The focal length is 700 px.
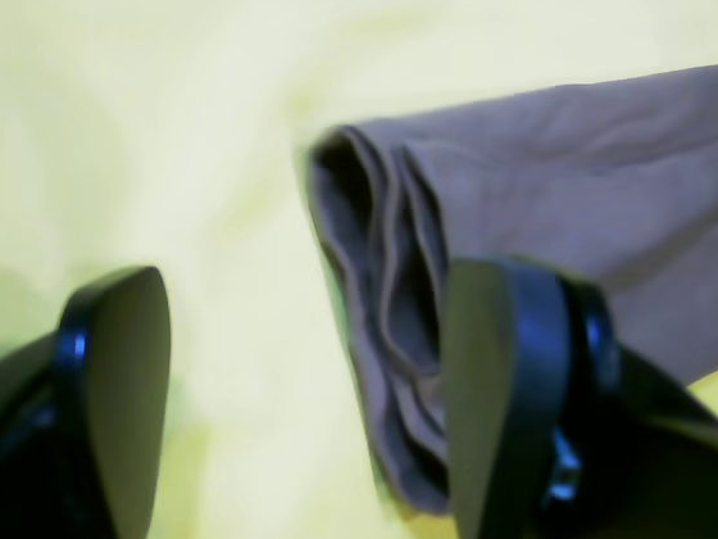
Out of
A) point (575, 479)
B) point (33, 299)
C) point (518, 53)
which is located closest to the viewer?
point (575, 479)

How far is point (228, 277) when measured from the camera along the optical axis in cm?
19.0

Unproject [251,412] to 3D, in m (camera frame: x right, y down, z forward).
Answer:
(-0.029, 0.039, 0.185)

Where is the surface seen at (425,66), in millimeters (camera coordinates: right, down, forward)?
(23, -72, 262)

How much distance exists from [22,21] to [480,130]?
160 mm

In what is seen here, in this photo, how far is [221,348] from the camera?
18.3 centimetres

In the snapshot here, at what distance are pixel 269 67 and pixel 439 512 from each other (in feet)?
0.48

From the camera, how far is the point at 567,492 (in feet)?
0.28

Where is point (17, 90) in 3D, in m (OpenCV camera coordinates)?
(-0.081, -0.042, 0.167)

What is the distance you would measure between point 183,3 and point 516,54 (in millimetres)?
151

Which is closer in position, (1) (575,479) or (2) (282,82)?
(1) (575,479)

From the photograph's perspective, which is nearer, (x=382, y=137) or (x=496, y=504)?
(x=496, y=504)

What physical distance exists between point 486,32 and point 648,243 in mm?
127

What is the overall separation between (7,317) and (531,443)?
0.396 ft

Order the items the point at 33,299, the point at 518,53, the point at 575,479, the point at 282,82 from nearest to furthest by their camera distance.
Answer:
1. the point at 575,479
2. the point at 33,299
3. the point at 282,82
4. the point at 518,53

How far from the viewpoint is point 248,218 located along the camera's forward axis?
0.20 metres

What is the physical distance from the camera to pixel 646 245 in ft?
1.11

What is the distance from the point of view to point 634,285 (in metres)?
0.34

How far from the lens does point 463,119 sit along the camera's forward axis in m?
0.26

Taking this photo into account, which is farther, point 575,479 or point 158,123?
point 158,123

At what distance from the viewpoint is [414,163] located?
0.739 ft

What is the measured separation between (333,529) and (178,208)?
0.327 feet

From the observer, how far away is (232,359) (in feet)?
0.61
